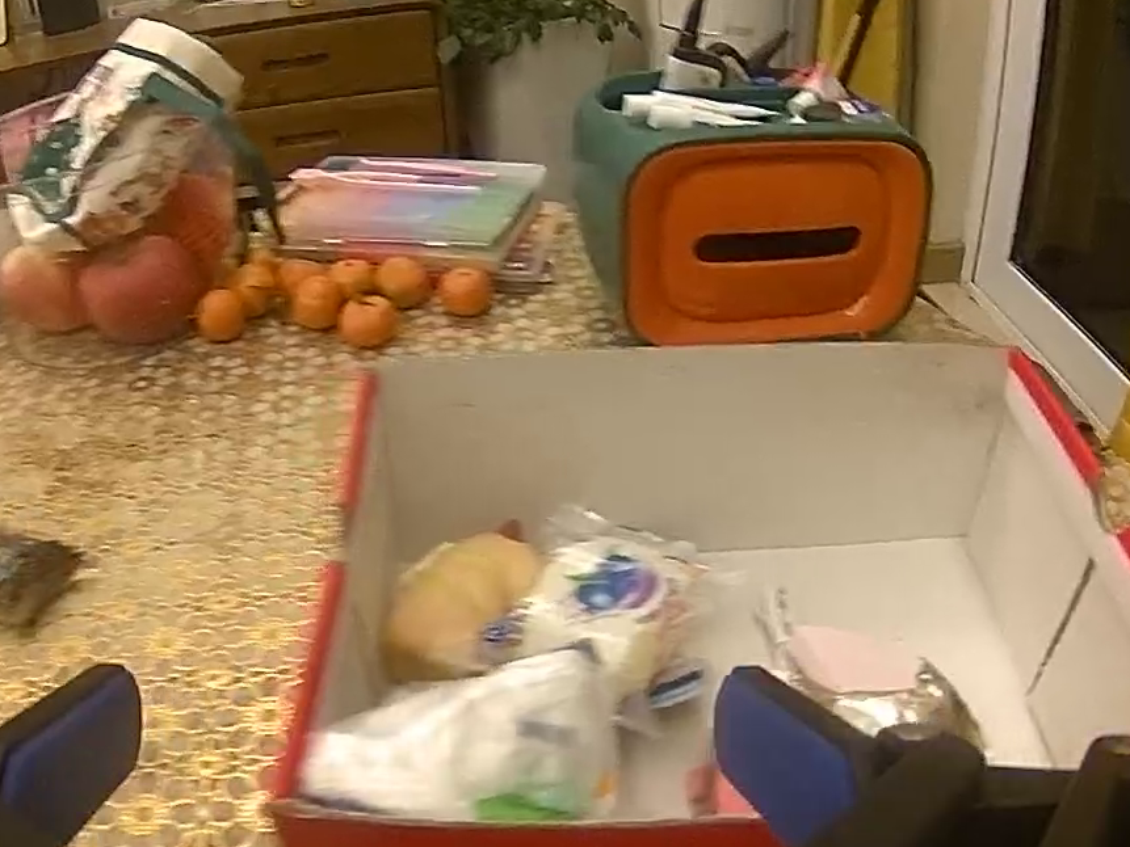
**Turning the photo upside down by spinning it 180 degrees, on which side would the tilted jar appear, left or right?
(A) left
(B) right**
B

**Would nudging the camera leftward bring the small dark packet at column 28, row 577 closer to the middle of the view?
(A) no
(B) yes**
B

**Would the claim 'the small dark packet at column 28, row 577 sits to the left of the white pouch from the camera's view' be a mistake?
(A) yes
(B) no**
B

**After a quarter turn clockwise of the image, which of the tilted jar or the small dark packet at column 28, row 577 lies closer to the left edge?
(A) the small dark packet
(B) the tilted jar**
A

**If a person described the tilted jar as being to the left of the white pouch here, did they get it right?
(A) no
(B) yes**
B

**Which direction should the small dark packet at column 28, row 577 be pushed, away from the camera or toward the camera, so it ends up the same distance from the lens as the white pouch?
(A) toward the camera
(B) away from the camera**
A

